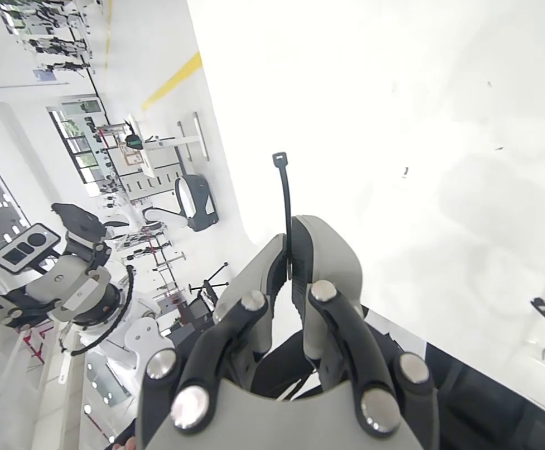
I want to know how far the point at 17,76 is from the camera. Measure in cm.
486
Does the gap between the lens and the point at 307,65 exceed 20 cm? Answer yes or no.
yes
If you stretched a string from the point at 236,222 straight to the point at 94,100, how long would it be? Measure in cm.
492
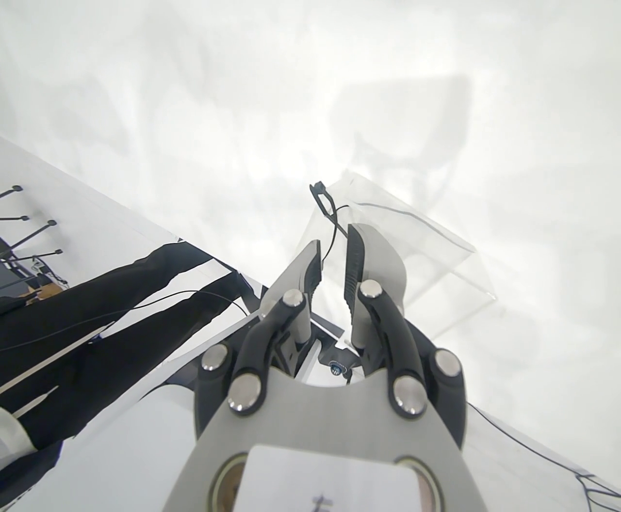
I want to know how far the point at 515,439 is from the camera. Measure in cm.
108
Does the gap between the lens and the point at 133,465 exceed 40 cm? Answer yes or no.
no
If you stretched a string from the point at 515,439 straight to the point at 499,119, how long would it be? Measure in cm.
168
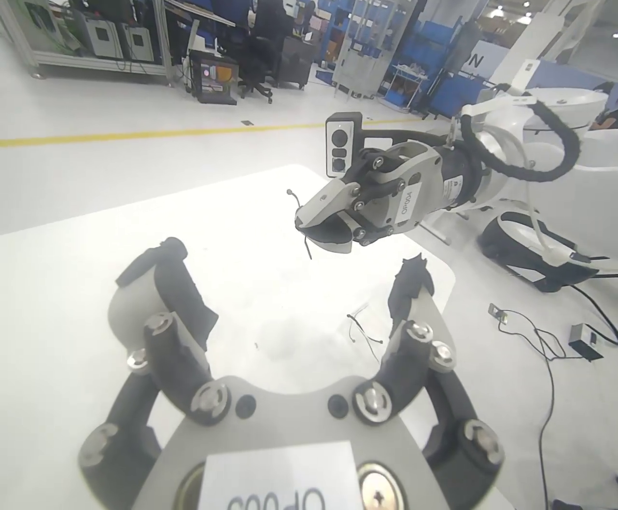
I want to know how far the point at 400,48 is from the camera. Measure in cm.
462
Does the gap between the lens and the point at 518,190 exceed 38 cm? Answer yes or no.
no
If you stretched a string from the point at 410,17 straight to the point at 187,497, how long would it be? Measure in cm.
664
